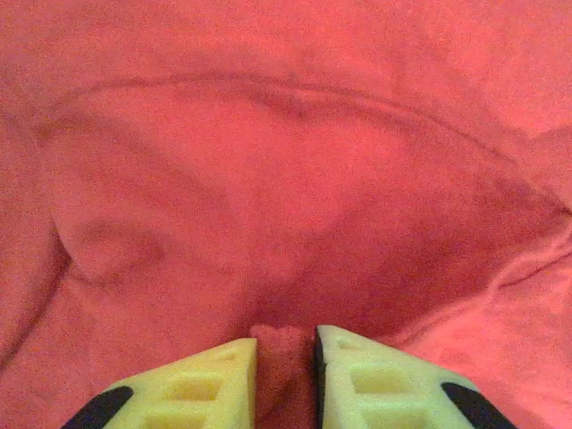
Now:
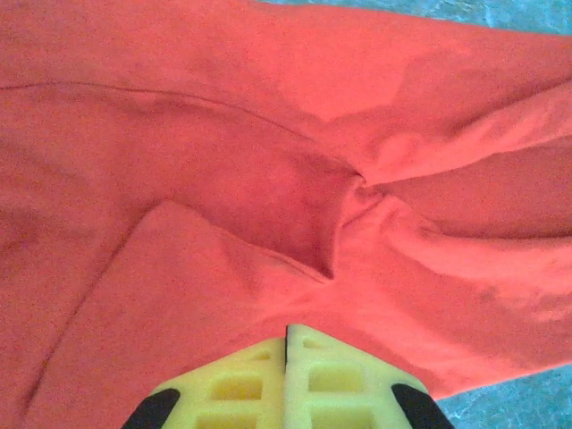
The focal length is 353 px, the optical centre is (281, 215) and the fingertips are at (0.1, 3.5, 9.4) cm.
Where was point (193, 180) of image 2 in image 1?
[348, 202]
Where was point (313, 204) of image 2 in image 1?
[489, 243]
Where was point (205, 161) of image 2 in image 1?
[367, 179]
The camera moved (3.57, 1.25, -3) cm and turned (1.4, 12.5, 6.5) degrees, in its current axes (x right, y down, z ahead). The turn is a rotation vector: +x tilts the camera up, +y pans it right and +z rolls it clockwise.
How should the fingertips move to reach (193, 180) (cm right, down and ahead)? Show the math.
Match in image 1: (348, 202)
Lens distortion: small
Corrected for the turn = (348, 202) rotated by (-1.4, -12.5, -6.5) degrees = (269, 208)
Shift in x = 269 − 193 = 76 px
Pixels from centre = 269 − 281 = -12 px
Depth = (focal length × move right − pixels from centre × move ahead) ÷ shift = (353 × 3.57 − (-12) × (-3)) ÷ 76 = (1260.21 − 36) ÷ 76 = 1224.21 ÷ 76 = 16.1 cm
Right of the camera = (x − centre x) × depth ÷ focal length = (193 − 281) × 16.1 ÷ 353 = -4.0 cm
Down from the camera = (y − centre y) × depth ÷ focal length = (180 − 215) × 16.1 ÷ 353 = -1.6 cm
Offset = (right, down, depth) − fingertips = (-4.0, -1.6, 16.1) − (0.1, 3.5, 9.4) = (-4.1, -5.1, 6.7) cm
Between the fingers? no
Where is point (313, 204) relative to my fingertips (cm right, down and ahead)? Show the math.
Match in image 1: (489, 243)
Lens distortion: small
Corrected for the turn = (489, 243) rotated by (-1.4, -12.5, -6.5) degrees = (398, 231)
Shift in x = 398 − 313 = 85 px
Pixels from centre = 398 − 281 = 117 px
Depth = (focal length × move right − pixels from centre × move ahead) ÷ shift = (353 × 3.57 − 117 × (-3)) ÷ 85 = (1260.21 − (-351)) ÷ 85 = 1611.21 ÷ 85 = 19.0 cm
Right of the camera = (x − centre x) × depth ÷ focal length = (313 − 281) × 19.0 ÷ 353 = 1.7 cm
Down from the camera = (y − centre y) × depth ÷ focal length = (204 − 215) × 19.0 ÷ 353 = -0.6 cm
Offset = (right, down, depth) − fingertips = (1.7, -0.6, 19.0) − (0.1, 3.5, 9.4) = (1.6, -4.1, 9.6) cm
Between the fingers? no
